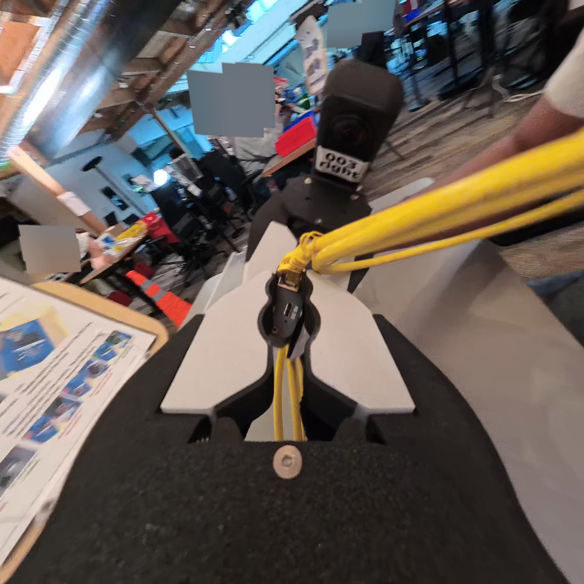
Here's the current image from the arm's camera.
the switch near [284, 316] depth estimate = 0.142 m
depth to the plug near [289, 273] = 0.133 m
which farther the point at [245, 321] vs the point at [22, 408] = the point at [22, 408]
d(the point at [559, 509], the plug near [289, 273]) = 0.260 m
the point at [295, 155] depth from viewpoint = 1.576 m
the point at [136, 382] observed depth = 0.069 m
